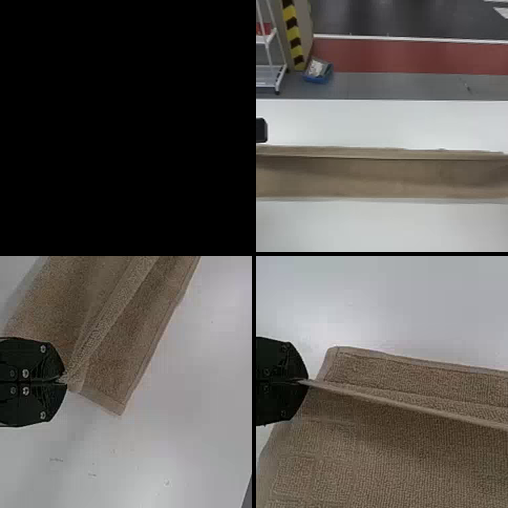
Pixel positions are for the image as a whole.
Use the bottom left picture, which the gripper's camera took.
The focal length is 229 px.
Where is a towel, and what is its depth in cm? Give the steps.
Position in the image: (131, 351)
Edges: (37, 273), (160, 336)
Span in pixels = √((160 - 37)² + (336 - 273)²) = 138 px
Physical span ≈ 17.1 cm
Depth = focal length × physical span / span in pixels = 229 × 17.1 / 138 = 28.4 cm
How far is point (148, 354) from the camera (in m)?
0.319
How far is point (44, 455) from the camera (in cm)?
26.3
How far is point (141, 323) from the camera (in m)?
0.313
